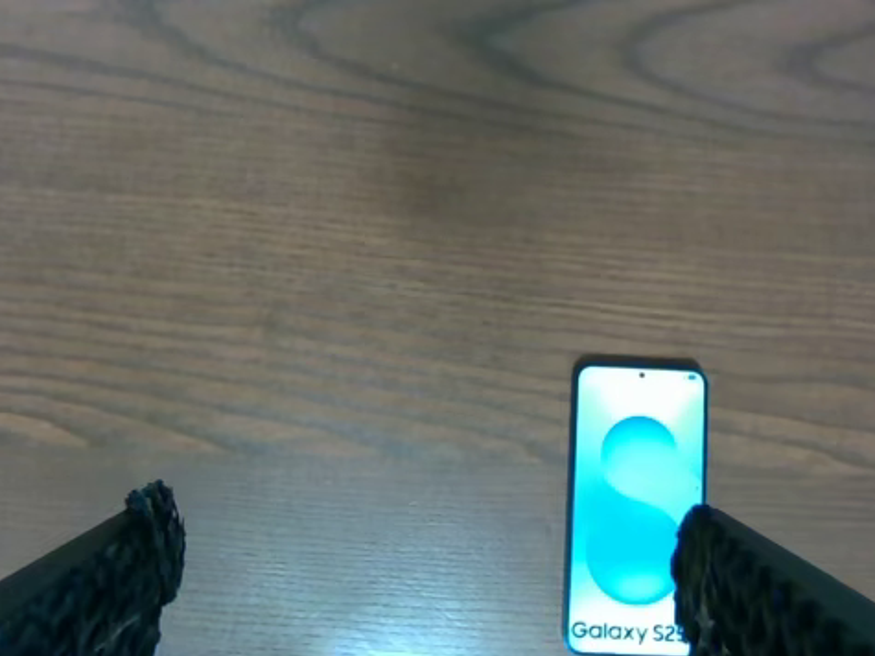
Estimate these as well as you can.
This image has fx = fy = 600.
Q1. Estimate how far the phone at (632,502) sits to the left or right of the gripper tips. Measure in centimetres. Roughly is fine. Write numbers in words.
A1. Right: eleven centimetres

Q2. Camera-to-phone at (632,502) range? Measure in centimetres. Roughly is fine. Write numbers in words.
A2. Thirty-three centimetres

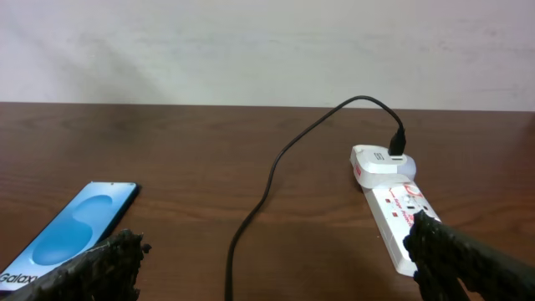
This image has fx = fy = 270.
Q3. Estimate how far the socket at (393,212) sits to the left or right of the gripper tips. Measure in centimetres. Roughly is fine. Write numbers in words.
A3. Right: fourteen centimetres

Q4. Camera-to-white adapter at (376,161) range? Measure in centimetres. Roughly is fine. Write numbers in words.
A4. Thirty-four centimetres

